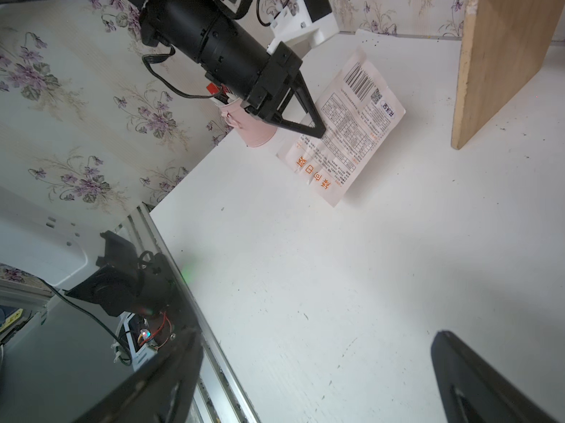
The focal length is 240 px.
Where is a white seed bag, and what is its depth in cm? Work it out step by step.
Position in the image: (353, 141)
Endpoints: (305, 180), (383, 78)
Span in the image = √((383 − 305)² + (180 − 78)²) = 128 px
True span ≈ 16.7 cm
Depth = focal length × true span ÷ span in the image = 240 × 16.7 ÷ 128 = 31.3 cm
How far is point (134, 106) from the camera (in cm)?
55.5
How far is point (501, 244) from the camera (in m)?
0.293
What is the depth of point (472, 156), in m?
0.365
